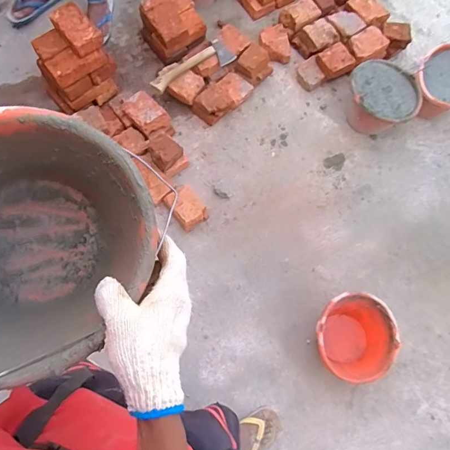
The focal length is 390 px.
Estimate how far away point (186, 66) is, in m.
1.435
